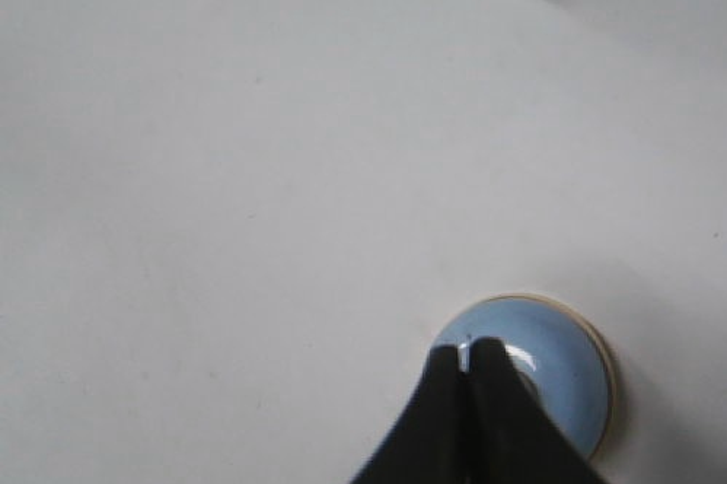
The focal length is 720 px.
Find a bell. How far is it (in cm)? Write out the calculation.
Pixel: (561, 373)
Edges: (473, 306), (611, 408)
Apparent size = sqrt((611 - 473)^2 + (408 - 306)^2) = 172 px
True size: about 5.1 cm
Distance from the camera = focal length * true size / apparent size = 720 * 5.1 / 172 = 21.3 cm
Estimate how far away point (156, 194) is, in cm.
27.6
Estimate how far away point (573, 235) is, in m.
0.24
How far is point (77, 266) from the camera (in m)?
0.28
